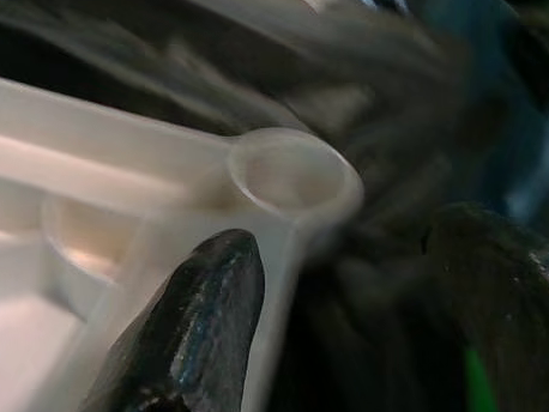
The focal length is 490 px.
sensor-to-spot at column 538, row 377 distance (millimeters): 66
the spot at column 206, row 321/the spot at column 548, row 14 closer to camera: spot at column 206, row 321
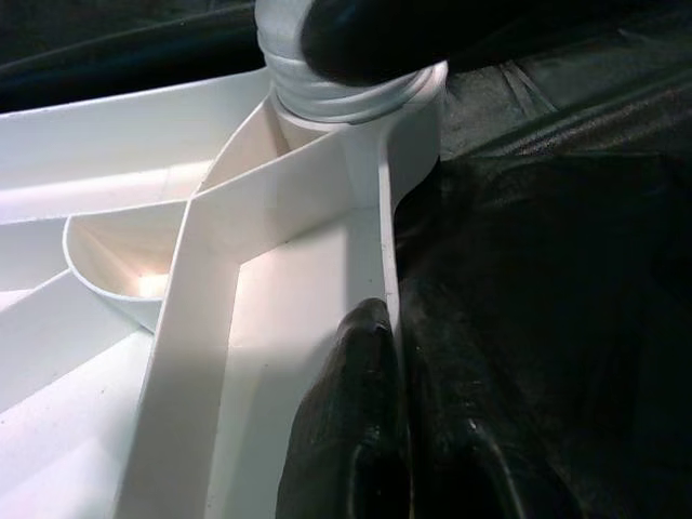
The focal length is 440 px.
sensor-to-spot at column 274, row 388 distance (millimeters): 109
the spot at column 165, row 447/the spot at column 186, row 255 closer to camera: spot at column 165, row 447
